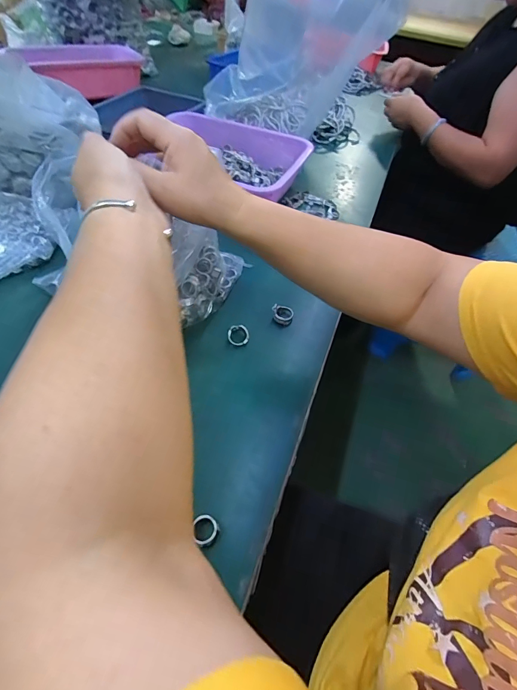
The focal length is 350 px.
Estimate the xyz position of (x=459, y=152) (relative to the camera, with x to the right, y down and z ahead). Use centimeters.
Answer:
(42.1, -40.2, 66.9)

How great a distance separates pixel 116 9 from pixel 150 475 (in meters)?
1.279

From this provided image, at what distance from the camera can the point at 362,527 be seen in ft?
1.408

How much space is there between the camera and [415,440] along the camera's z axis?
3.820ft

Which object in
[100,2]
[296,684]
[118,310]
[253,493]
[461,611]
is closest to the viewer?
[296,684]

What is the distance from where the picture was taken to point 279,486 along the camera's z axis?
0.342m

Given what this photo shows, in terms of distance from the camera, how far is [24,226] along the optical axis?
1.649 ft

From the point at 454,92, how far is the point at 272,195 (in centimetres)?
51.2

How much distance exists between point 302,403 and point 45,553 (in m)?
0.310

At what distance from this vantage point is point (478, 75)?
0.623 metres

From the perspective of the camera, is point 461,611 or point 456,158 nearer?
point 461,611

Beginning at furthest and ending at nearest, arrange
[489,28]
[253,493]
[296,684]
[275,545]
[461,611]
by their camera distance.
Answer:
[489,28], [275,545], [253,493], [461,611], [296,684]

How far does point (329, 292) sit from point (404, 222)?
2.277ft

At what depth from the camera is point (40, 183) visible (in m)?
0.379

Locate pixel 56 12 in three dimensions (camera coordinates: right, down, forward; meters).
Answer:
(-0.524, -0.869, 0.877)

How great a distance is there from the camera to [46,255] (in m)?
0.505

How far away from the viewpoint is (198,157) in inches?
10.70

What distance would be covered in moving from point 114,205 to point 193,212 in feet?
0.273

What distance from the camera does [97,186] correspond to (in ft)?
0.753

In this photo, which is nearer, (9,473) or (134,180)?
(9,473)

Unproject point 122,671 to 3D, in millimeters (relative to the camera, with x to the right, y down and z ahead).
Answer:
(-29, 70, 86)

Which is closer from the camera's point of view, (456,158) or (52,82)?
(52,82)

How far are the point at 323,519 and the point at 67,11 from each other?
4.230 ft
